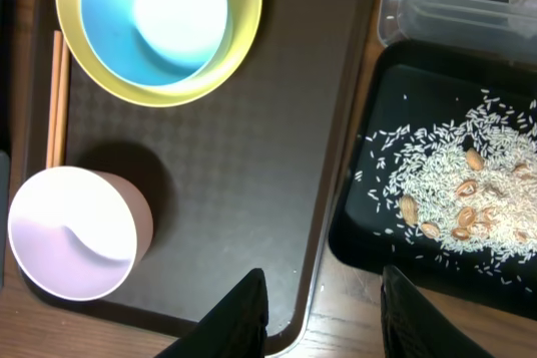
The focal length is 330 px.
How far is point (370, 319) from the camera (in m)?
0.318
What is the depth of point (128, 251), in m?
0.324
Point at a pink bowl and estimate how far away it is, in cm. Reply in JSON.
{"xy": [76, 233], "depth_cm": 32.8}
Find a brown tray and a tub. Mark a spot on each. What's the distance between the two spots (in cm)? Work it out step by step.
Brown tray: pixel (250, 198), depth ≈ 31.2 cm
Tub: pixel (481, 26), depth ≈ 26.6 cm
Gap in the image plane ≈ 24.6 cm
Depth gap = 31.2 - 26.6 = 4.6 cm
Straight-line distance = sqrt(gap in the image plane^2 + depth gap^2) = sqrt(24.6^2 + 4.6^2) = 25.0 cm
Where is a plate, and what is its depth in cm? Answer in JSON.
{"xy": [230, 66], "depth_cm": 29.1}
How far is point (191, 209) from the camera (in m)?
0.318
